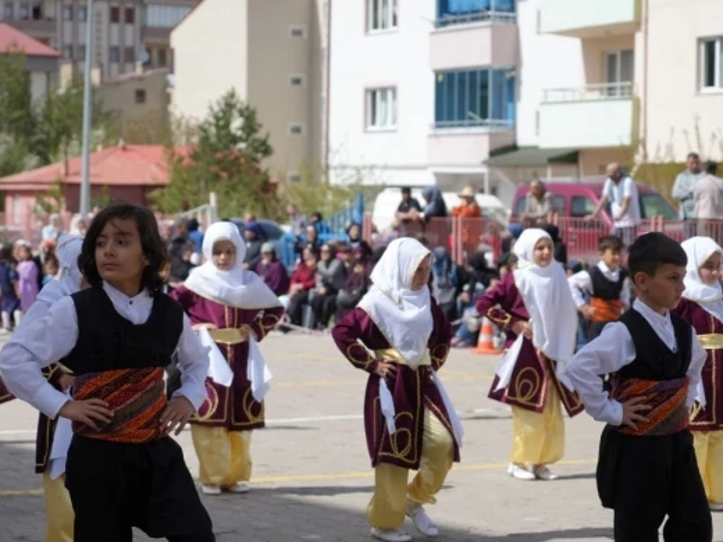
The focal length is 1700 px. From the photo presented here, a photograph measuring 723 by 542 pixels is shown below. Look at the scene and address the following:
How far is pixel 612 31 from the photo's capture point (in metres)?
40.7

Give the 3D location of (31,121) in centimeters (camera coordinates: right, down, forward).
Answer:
(-1547, -700, 7928)

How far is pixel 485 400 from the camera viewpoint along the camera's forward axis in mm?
18160

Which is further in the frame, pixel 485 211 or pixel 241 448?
pixel 485 211

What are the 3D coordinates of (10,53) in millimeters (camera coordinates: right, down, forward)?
(-16501, -10227, 79501)

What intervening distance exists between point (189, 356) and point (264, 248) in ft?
64.3

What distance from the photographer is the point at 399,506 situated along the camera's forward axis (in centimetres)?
984

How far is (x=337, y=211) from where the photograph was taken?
43426 mm

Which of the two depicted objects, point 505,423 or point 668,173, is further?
point 668,173

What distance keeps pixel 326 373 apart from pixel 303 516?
1066 centimetres

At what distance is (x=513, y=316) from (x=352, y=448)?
201 centimetres

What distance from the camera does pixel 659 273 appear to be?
24.2ft

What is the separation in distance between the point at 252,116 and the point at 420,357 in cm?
4491

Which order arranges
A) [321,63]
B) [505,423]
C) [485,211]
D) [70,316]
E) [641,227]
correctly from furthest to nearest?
[321,63] > [485,211] > [641,227] > [505,423] > [70,316]

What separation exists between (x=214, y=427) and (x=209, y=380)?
0.32 meters

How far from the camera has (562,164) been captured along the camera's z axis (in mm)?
43248

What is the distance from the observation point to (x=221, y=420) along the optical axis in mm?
11483

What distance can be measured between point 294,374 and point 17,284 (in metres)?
9.42

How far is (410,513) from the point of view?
33.3 ft

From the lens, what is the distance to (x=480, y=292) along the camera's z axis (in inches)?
1002

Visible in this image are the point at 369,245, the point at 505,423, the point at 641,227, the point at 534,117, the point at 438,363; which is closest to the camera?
the point at 438,363

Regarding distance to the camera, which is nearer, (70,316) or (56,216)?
(70,316)

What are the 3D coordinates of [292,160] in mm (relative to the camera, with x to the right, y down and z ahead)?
(-2438, -3916, 60024)
